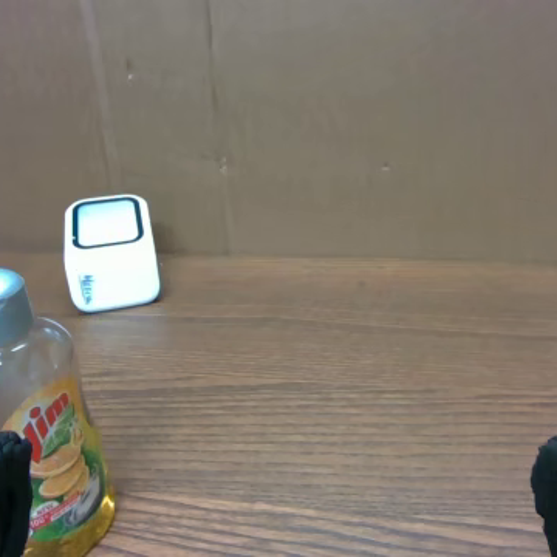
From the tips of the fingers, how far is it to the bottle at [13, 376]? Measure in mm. 184 millimetres
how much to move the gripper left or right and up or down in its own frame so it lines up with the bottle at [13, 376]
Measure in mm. left 129 millimetres, down 64 millimetres
